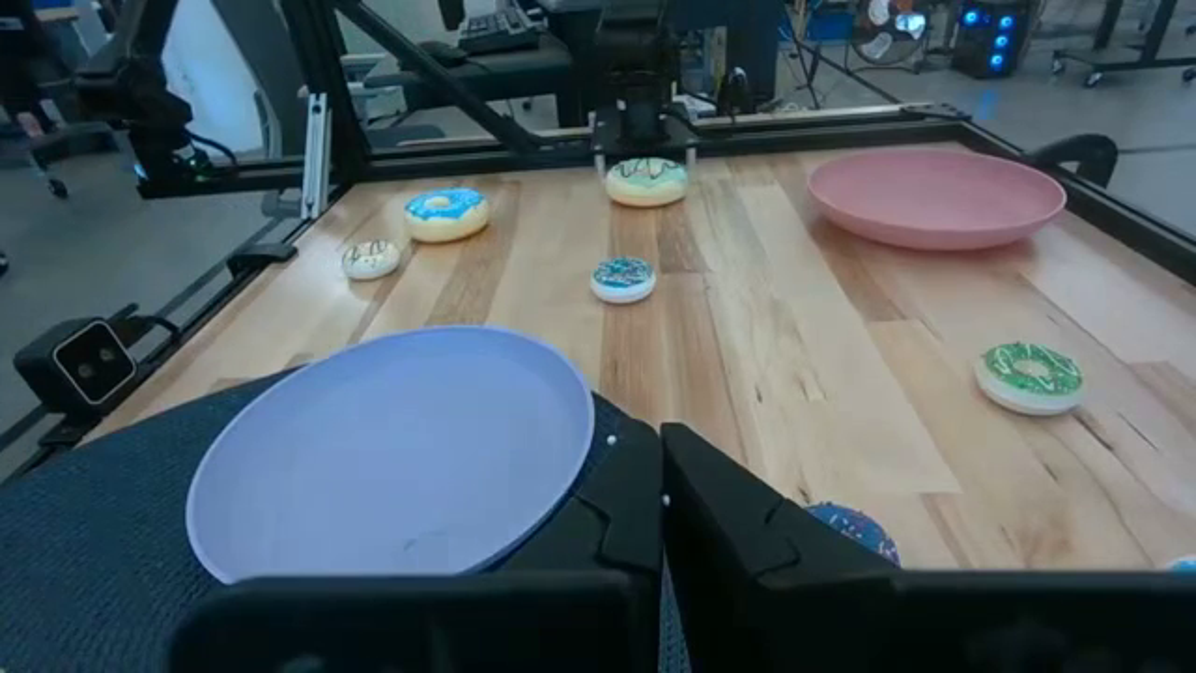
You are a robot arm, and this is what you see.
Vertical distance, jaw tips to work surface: 0.153 m
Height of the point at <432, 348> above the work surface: 0.021 m
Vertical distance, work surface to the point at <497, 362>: 0.016 m
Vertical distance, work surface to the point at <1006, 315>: 0.000 m
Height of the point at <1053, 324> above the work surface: 0.000 m
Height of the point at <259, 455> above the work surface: 0.020 m
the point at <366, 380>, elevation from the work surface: 0.015 m
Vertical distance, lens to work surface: 0.230 m
